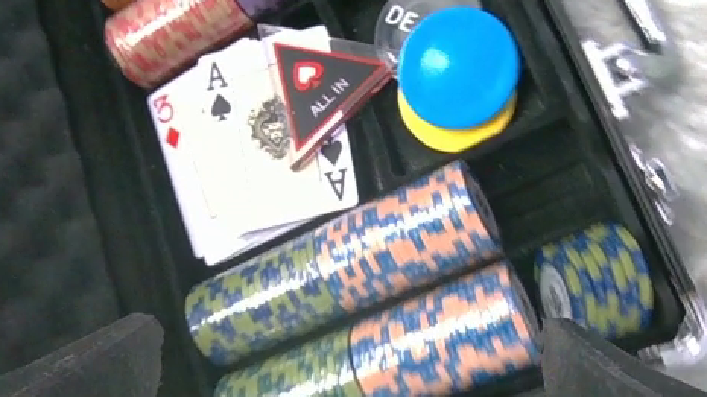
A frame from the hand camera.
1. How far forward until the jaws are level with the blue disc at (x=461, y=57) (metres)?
0.152m
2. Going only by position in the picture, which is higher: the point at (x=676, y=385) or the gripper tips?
the gripper tips
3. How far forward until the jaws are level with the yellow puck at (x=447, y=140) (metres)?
0.133m
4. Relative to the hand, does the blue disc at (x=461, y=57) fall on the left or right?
right
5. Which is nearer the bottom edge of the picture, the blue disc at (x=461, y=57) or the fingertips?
the fingertips
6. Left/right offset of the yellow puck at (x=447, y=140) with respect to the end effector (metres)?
0.037m right
